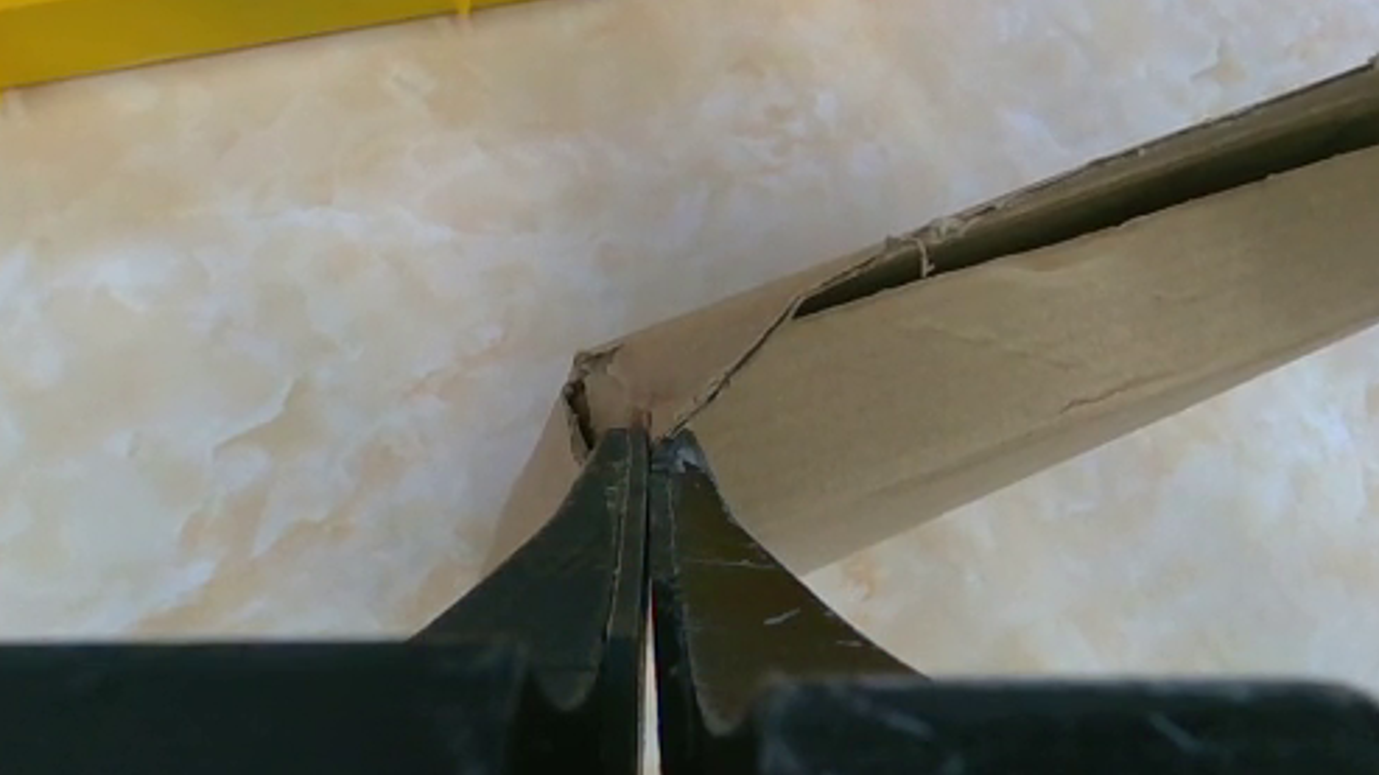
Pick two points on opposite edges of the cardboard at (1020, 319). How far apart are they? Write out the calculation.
Physical size ~ 4.2 cm
Edge pixels: (979, 208), (1070, 454)
Size in pixels = sqrt((1070 - 979)**2 + (454 - 208)**2) = 262 px
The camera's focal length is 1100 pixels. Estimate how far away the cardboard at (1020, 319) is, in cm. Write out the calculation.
Distance from the camera = focal length * physical size / size in pixels = 1100 * 4.2 / 262 = 17.6 cm
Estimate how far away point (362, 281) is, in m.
0.291
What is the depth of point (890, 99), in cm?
35.7
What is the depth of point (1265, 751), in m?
0.032
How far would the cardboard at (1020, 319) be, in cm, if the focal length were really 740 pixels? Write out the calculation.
Distance from the camera = focal length * physical size / size in pixels = 740 * 4.2 / 262 = 11.9 cm
